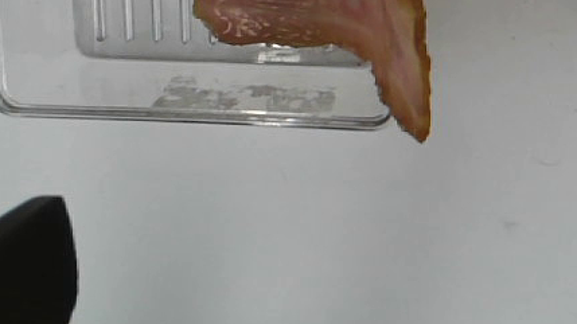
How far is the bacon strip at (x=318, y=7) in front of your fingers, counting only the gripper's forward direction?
About 135 mm

